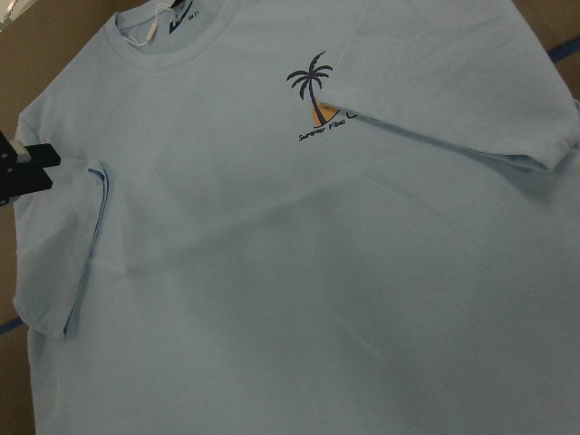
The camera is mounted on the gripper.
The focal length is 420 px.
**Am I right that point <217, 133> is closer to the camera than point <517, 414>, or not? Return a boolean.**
False

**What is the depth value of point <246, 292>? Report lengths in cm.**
About 33.2 cm.

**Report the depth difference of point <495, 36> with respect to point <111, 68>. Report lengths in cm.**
Close to -16.8 cm.

